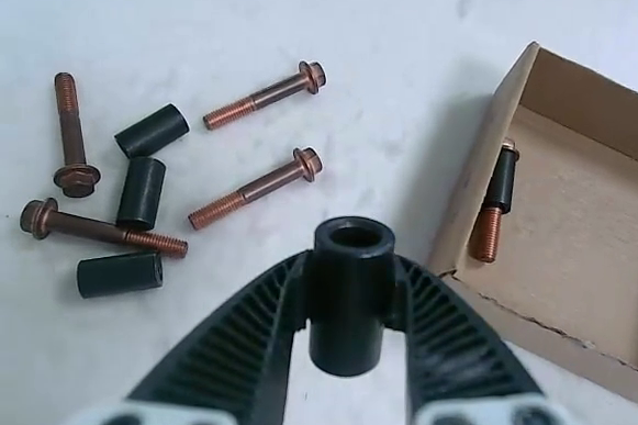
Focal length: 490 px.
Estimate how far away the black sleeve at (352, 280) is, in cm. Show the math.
Physical size ≈ 4.3 cm
Endpoints: (352, 216), (352, 376)
Apparent size = 376 − 216 = 160 px
Distance = focal length × physical size ÷ apparent size = 490 × 4.3 ÷ 160 = 13.2 cm
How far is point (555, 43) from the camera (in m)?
0.39
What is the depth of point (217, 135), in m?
0.29
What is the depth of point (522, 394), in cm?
8.3
